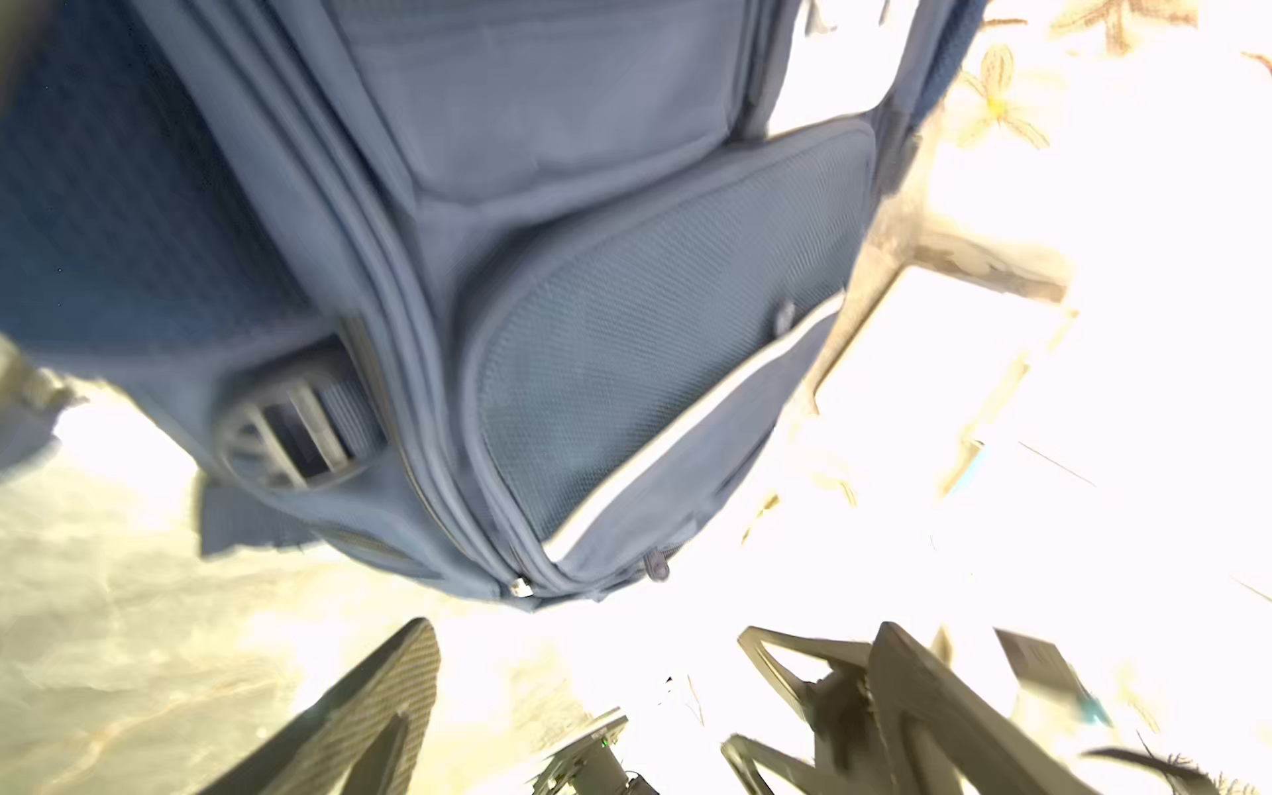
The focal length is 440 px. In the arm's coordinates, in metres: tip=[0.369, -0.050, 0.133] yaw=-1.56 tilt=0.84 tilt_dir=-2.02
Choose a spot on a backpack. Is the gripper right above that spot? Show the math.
Backpack: at (439, 252)
Spot straight below the gripper: (489, 468)
Error right in the image ≈ 0.009 m, after correcting for the viewing angle (in raw pixels, the point is left of the landing spot)
Error up in the image ≈ 0.057 m
Image right, in the arm's axes = (cos(yaw), sin(yaw)) = (cos(-1.56), sin(-1.56)) = (0.011, -1.000)
Image up, in the arm's axes = (-sin(yaw), cos(yaw)) = (1.000, 0.011)
Move = error right × image right + error up × image up = 0.009 × (0.011, -1.000) + 0.057 × (1.000, 0.011) = (0.057, -0.008) m
Goal = tip + move = (0.369, -0.050) + (0.057, -0.008) = (0.426, -0.058) m
Distance to move = √(0.057² + (-0.008)²) = 0.058 m
Lined up (within 0.02 m)? 0.058 ≥ 0.02, so no
